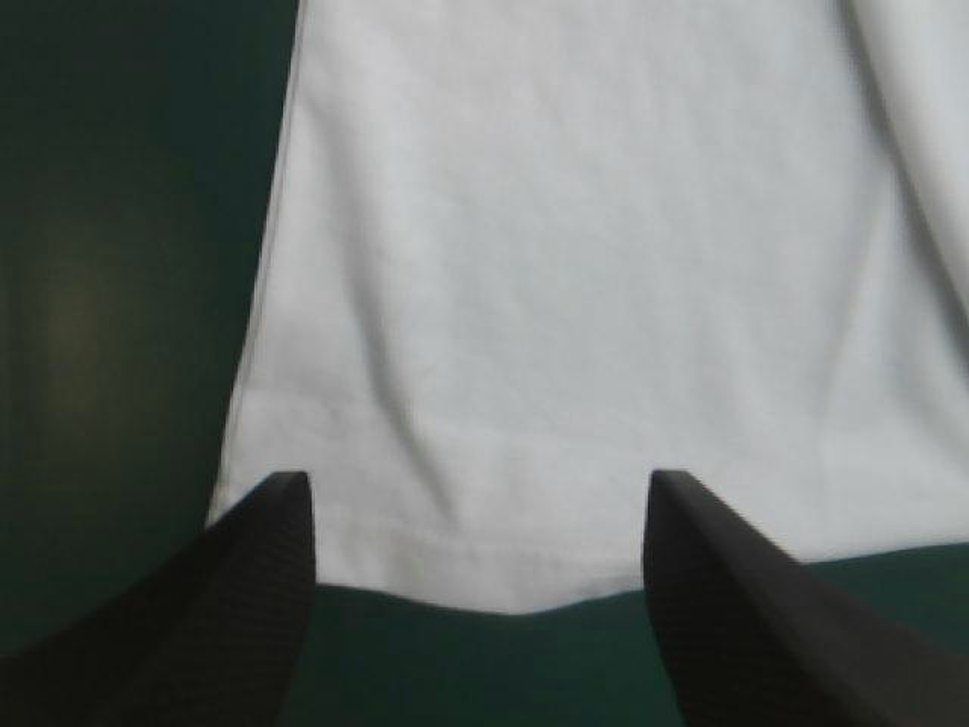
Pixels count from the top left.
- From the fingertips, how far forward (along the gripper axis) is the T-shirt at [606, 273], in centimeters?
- Approximately 9.8 cm.
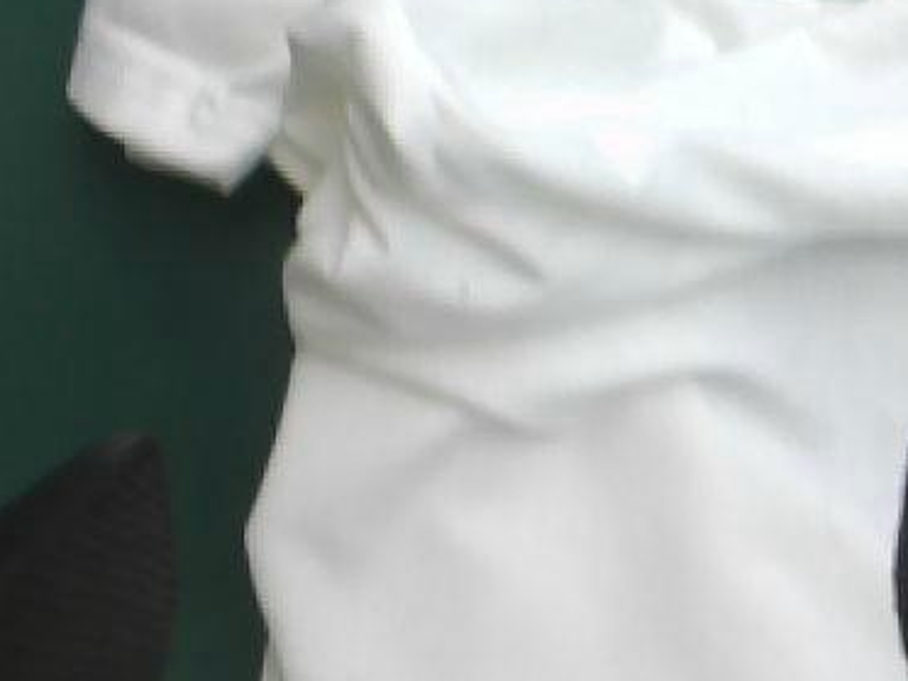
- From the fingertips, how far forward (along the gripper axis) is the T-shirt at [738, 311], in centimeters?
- Approximately 18.5 cm.
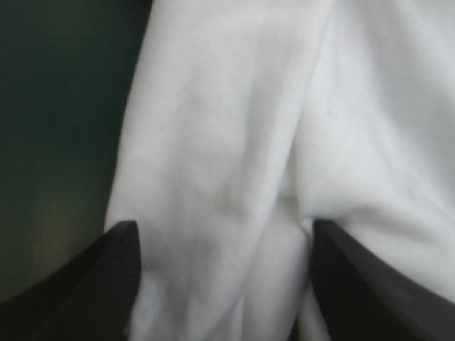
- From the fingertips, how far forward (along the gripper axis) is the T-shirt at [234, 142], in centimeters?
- Approximately 0.6 cm.
